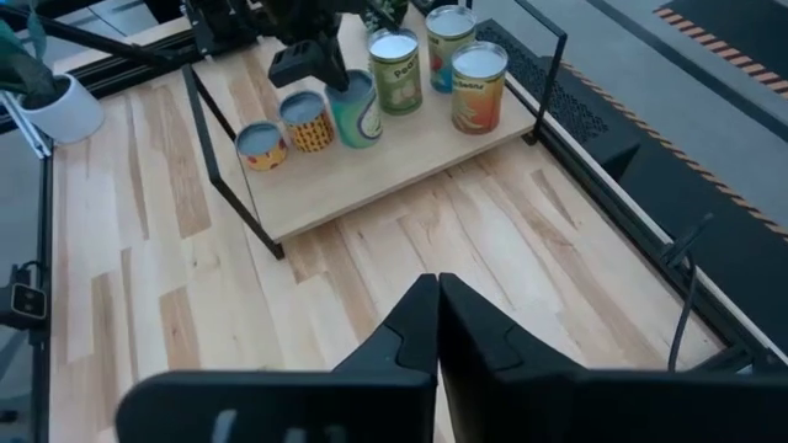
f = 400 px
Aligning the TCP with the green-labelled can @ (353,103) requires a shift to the left.
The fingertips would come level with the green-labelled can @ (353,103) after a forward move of 438 millimetres.
